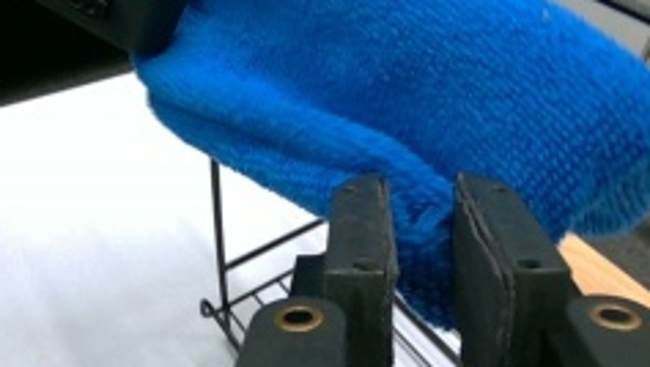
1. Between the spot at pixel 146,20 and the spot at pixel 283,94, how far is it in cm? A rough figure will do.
5 cm.
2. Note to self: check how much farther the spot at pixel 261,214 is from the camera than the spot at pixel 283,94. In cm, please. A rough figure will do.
30 cm.
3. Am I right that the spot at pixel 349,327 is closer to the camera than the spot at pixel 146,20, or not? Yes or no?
Yes.
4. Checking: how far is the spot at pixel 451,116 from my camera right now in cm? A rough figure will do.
12 cm.
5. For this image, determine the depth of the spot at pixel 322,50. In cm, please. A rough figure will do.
16 cm.
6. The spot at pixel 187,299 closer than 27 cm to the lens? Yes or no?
No.
